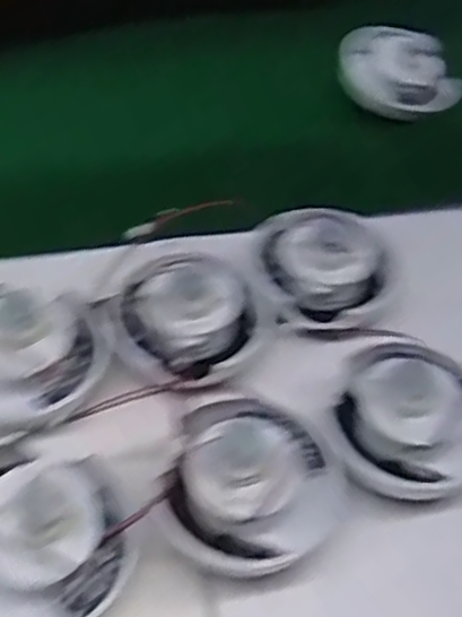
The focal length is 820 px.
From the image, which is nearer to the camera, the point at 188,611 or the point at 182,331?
the point at 188,611

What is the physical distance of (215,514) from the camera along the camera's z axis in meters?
0.470

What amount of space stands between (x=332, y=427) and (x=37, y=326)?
0.199m

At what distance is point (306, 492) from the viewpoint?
1.581ft

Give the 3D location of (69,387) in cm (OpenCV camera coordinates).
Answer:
(-10.3, 5.0, 53.2)

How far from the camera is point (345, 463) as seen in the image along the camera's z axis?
0.501m

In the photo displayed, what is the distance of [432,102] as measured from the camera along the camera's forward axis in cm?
78.6

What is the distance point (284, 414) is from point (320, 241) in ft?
0.448

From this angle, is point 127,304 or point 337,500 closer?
point 337,500

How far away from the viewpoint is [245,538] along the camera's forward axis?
47.1 cm

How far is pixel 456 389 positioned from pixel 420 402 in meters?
0.030

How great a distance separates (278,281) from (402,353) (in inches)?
4.01

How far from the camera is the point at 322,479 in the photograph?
1.614 ft

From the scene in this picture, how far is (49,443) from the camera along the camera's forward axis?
490 millimetres

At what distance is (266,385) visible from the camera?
53.0 cm

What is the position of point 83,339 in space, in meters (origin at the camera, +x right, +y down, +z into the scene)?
(-0.098, 0.020, 0.551)

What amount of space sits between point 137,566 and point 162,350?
135 mm

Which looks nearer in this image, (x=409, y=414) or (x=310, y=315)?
(x=409, y=414)

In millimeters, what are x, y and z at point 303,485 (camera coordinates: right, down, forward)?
(42, 101, 482)

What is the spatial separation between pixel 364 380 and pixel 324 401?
0.033 m

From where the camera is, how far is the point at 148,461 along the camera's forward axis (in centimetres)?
49.8
